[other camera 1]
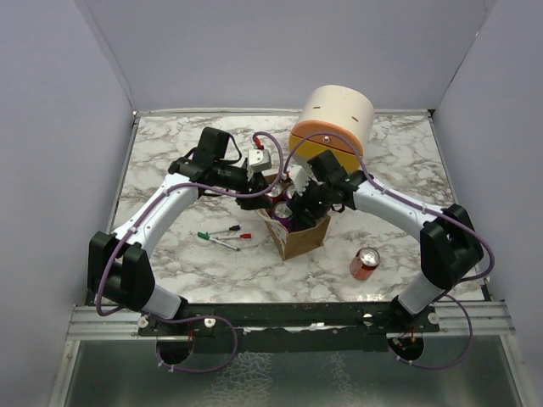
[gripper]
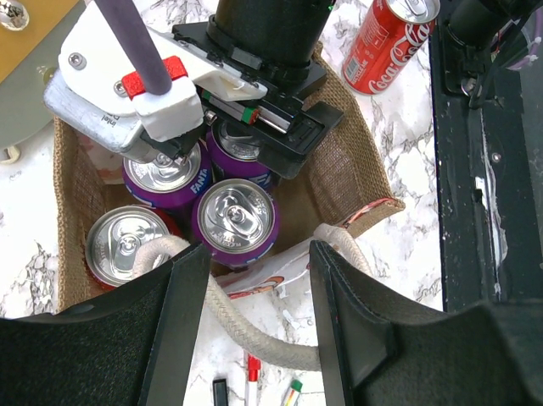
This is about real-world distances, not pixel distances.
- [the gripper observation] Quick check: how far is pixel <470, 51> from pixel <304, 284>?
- 37.8 centimeters
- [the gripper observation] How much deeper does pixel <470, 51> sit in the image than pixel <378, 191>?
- 22.2 centimeters
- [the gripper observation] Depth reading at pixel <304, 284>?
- 34.3 centimeters
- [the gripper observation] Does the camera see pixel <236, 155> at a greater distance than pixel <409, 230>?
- no
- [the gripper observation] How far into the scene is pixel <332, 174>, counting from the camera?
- 26.3 centimeters
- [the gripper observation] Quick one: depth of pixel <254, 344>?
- 12.8 centimeters
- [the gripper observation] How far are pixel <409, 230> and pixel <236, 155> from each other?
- 23.4 centimeters
